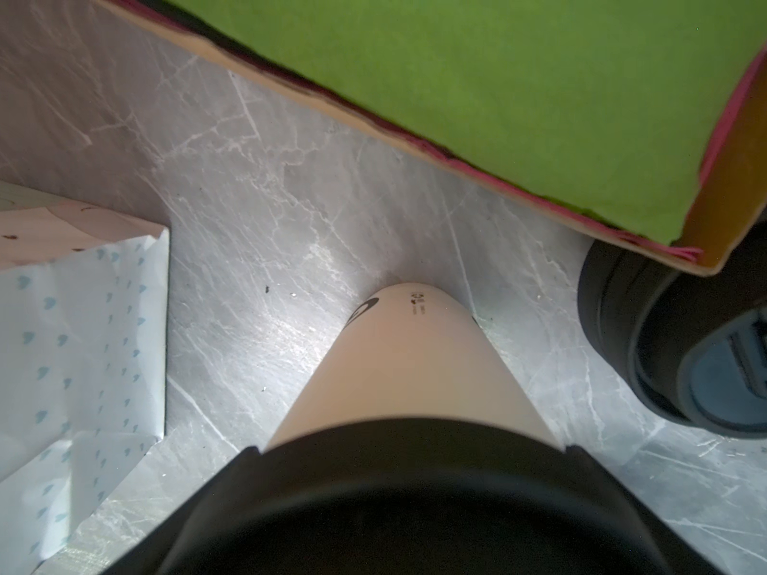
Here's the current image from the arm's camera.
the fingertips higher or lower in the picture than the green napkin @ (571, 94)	Lower.
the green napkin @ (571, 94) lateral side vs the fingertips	Right.
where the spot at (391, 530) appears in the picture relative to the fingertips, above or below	Below.
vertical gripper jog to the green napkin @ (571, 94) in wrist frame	Up: 9.1cm.
